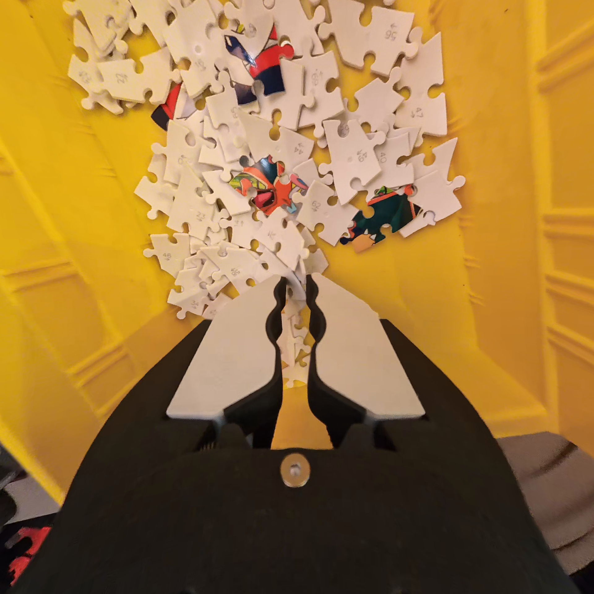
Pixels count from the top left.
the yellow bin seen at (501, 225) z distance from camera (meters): 0.110
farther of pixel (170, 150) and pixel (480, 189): pixel (170, 150)
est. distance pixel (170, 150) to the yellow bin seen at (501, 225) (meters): 0.168
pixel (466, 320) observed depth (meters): 0.155
